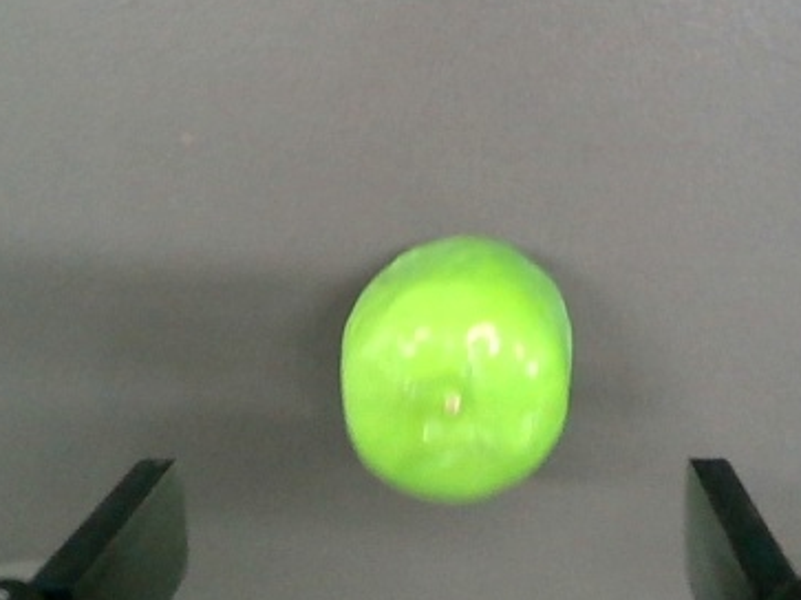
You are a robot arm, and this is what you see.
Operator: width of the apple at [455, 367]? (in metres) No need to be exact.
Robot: About 0.07 metres.
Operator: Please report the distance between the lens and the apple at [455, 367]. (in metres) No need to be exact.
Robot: The apple at [455, 367] sits about 0.23 metres away.
